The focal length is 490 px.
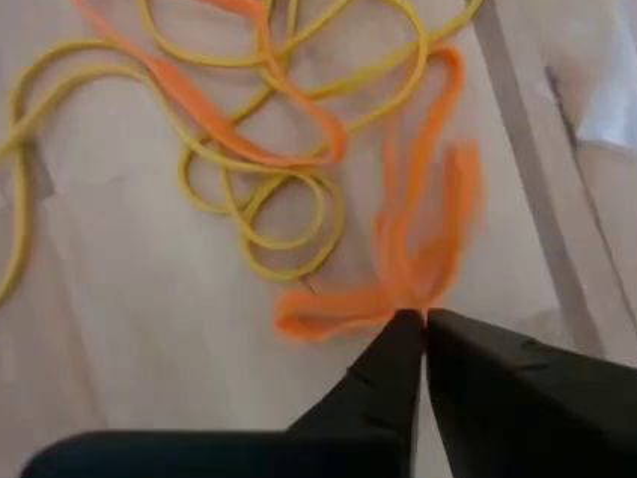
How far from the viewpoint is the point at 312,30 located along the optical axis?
12.8 cm

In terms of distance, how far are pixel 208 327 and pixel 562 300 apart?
0.094 m

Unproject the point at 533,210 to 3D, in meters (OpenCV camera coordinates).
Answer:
(0.059, -0.008, 0.128)

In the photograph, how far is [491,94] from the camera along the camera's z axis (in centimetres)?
12.9

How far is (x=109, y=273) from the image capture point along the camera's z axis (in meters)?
0.127

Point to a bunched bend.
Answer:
[408, 290]

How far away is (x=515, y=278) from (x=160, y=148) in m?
0.099

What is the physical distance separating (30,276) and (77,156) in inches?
1.24

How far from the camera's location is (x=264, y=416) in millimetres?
125

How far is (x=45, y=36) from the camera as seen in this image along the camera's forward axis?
130 millimetres

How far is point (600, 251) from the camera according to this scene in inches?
4.98

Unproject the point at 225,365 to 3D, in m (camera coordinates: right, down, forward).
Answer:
(-0.023, 0.032, 0.126)

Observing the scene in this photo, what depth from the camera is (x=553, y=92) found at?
0.424 ft

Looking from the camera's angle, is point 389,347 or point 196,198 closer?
point 389,347

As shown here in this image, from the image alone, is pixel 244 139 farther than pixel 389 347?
Yes

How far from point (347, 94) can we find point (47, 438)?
113mm

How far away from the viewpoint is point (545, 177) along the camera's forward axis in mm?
128
